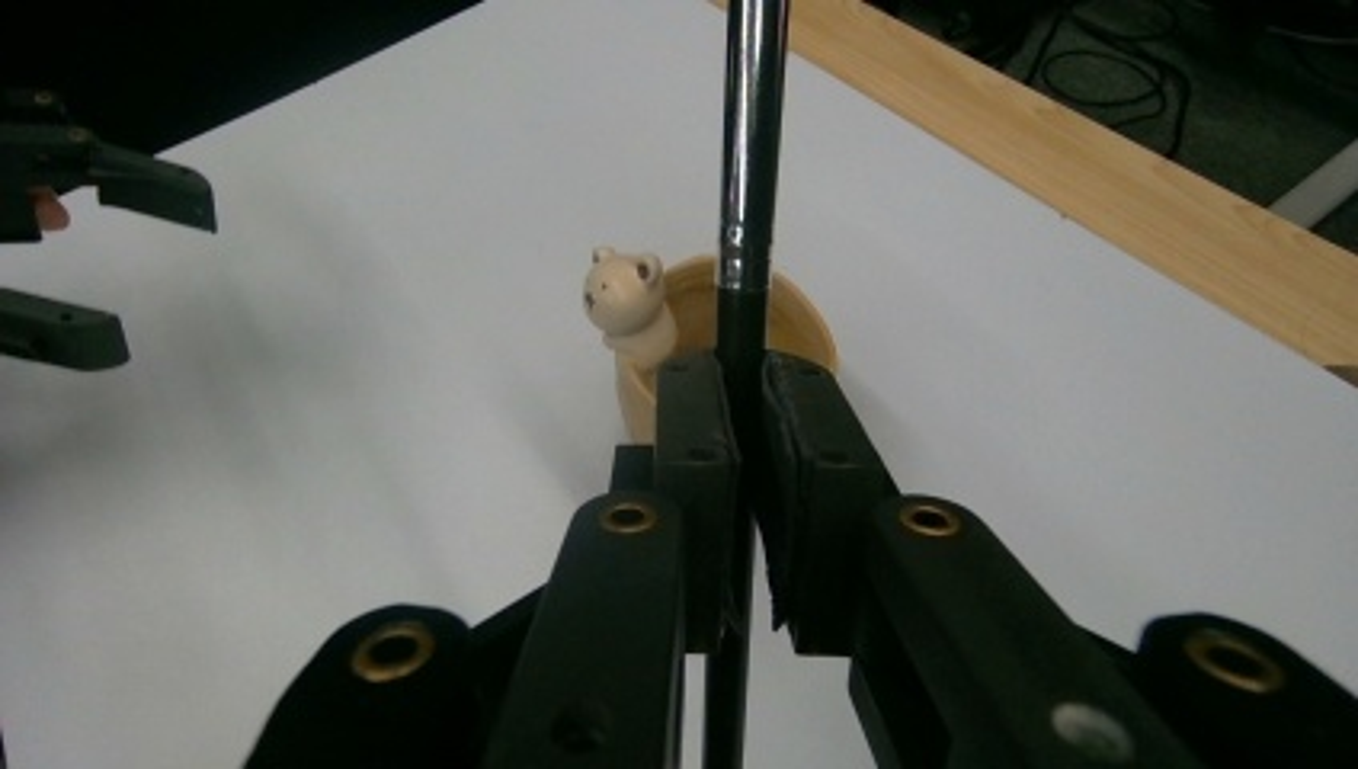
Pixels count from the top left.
How wide does the hand have to open to take the bear? Use centimetres. Leave out the unit.
2.6
i need the depth for the bear
Use centimetres. Leave out the unit.
21.5
